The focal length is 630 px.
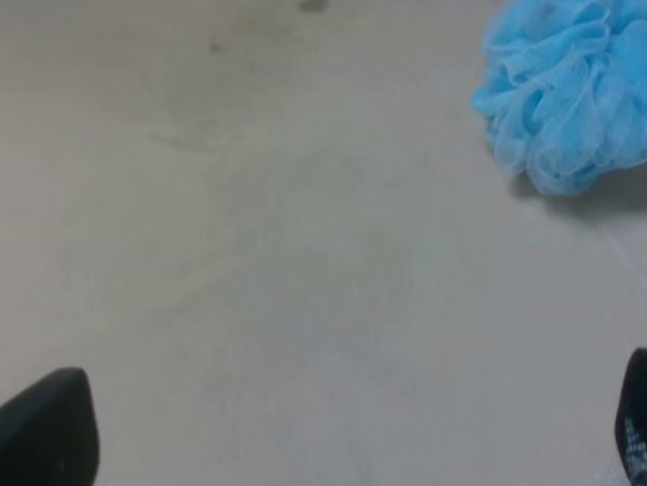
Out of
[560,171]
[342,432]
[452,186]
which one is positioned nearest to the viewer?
[342,432]

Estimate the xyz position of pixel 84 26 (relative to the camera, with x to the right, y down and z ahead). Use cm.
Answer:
(-19.4, -17.6, 52.2)

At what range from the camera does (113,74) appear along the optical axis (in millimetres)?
492

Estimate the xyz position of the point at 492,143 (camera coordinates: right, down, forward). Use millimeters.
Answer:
(115, -68, 435)

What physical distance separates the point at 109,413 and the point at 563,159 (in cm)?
29.7

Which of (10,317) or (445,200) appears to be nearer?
(10,317)

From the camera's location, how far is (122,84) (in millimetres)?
486

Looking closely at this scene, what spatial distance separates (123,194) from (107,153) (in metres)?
0.039

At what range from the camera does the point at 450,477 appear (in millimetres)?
331

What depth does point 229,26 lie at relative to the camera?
52.2cm

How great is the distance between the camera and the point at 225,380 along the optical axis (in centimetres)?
36.0

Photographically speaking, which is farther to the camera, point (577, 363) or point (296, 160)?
point (296, 160)

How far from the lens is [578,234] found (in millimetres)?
412

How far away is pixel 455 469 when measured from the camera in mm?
333

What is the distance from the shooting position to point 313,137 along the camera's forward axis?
0.458 metres

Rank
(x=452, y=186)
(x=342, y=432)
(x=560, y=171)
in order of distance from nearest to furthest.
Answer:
(x=342, y=432), (x=560, y=171), (x=452, y=186)

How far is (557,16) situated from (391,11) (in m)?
0.187

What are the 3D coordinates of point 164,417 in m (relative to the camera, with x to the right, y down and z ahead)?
(-0.087, 0.095, 0.348)

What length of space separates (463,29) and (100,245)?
32.9 centimetres

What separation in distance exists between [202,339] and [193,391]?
3.2 cm

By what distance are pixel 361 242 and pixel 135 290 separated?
0.144 m

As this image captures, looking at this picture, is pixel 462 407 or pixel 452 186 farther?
pixel 452 186

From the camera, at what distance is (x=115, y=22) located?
52.4 centimetres
